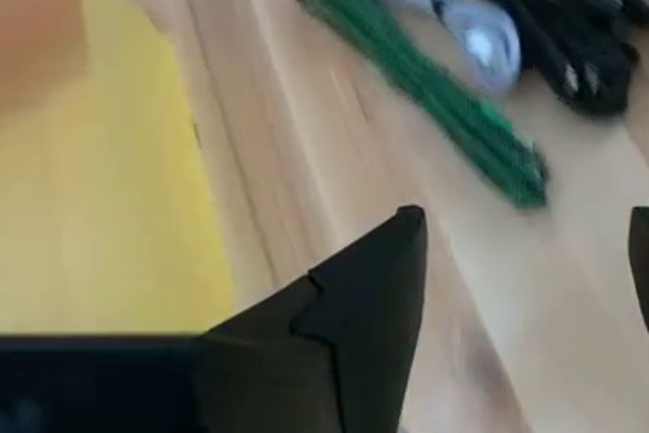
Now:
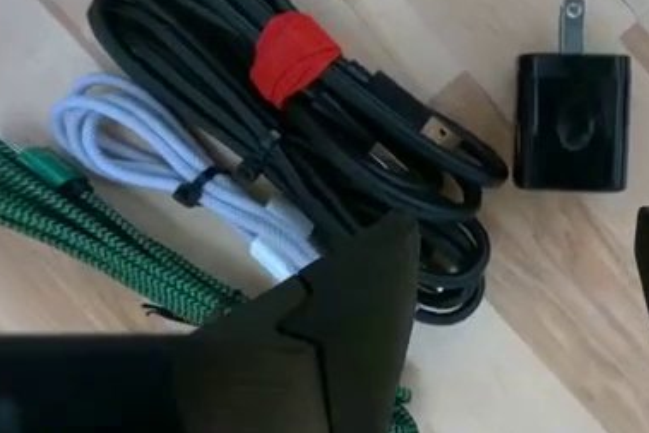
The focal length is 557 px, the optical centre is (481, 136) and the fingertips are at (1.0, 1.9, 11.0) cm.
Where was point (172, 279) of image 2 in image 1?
[404, 52]
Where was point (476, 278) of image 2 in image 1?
[618, 96]
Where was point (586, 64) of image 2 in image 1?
out of view
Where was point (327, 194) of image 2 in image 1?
[525, 10]
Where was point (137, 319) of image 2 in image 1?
[364, 93]
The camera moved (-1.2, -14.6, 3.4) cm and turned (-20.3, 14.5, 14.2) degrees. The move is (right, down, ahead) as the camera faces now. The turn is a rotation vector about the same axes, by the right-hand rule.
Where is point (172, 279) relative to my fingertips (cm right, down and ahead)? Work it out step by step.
Match in image 1: (404, 52)
Lens distortion: small
Without the rotation = (404, 52) rotated by (20.3, -14.5, -14.2) degrees = (180, -139)
Shift in y = -139 - 279 = -418 px
Pixels from centre = -139 - 136 = -275 px
Depth = (focal length · move down - pixels from centre · move ahead) / shift = (557 · (-14.6) - (-275) · 3.4) / (-418) = (-8132.2 - (-935)) / (-418) = -7197.2 / (-418) = 17.2 cm
Right of the camera ≈ -9.7 cm
Down from the camera ≈ 4.5 cm
From the fingertips = (right, down, depth) - fingertips = (-9.7, 4.5, 17.2) - (1.0, 1.9, 11.0) = (-10.7, 2.6, 6.2) cm
Between the fingers? no
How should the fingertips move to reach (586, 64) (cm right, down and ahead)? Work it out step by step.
Match in image 1: out of view, so can't triangulate
Depth ≈ 15.1 cm
Right of the camera = (x - centre x) · depth / focal length = (586 - 481) · 15.1 / 557 = 2.8 cm
Down from the camera = (y - centre y) · depth / focal length = (64 - 136) · 15.1 / 557 = -2.0 cm
From the fingertips = (right, down, depth) - fingertips = (2.8, -2.0, 15.1) - (1.0, 1.9, 11.0) = (1.8, -3.9, 4.1) cm
Between the fingers? no
